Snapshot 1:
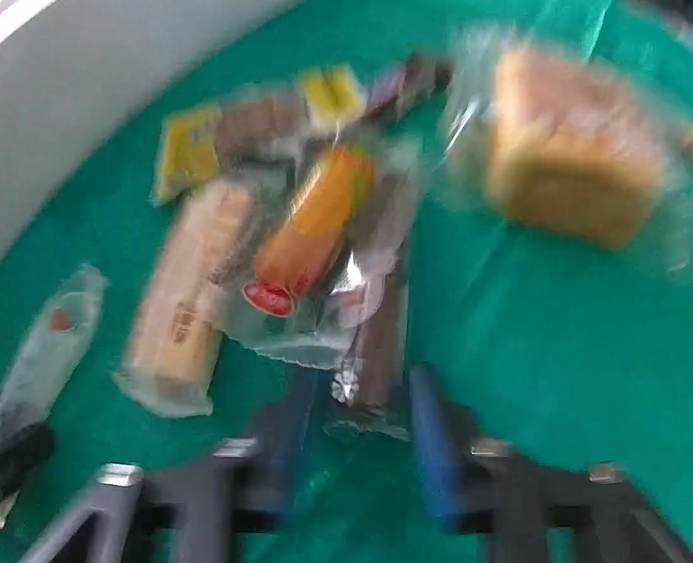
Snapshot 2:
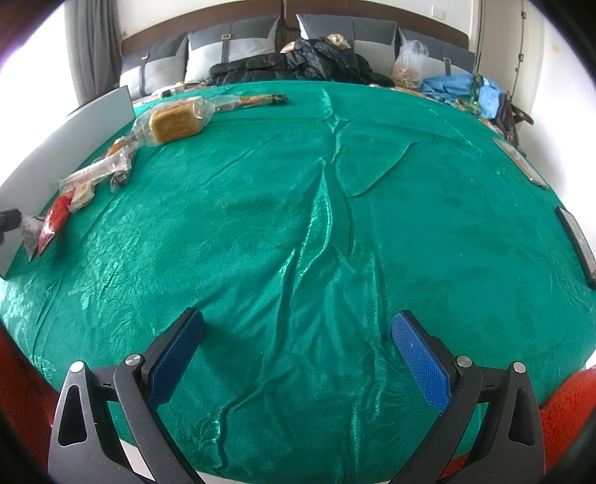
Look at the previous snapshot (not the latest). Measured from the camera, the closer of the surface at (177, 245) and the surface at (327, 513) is the surface at (327, 513).
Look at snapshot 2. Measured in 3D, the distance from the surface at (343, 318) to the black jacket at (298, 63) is 42.9 inches.
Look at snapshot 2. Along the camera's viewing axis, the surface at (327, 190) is 7.3 inches out.
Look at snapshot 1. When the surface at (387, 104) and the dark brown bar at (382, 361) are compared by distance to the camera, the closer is the dark brown bar at (382, 361).
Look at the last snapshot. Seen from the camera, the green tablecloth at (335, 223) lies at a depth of 6.3 inches.
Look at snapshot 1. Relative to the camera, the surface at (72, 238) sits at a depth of 6.5 inches.
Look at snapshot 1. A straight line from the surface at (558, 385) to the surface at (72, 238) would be 9.1 inches long.
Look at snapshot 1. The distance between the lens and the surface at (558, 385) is 5.0 inches.
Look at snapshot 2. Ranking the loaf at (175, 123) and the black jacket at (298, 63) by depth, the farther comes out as the black jacket.
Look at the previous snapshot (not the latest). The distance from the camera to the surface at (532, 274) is 5.7 inches.
